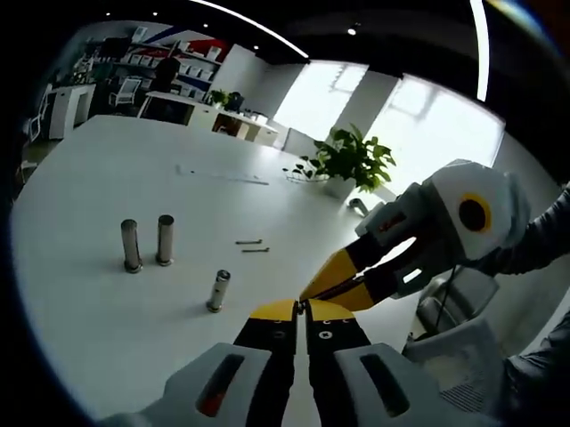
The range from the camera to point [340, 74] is 285 cm.
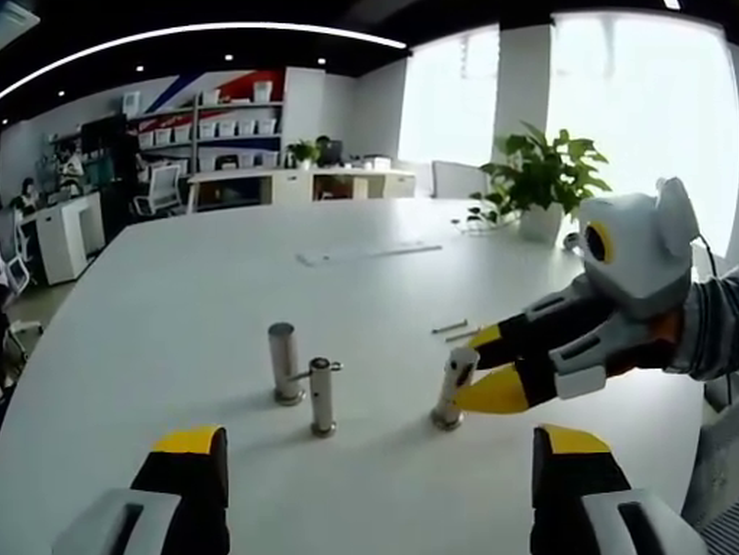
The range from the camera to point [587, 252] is 16 cm.
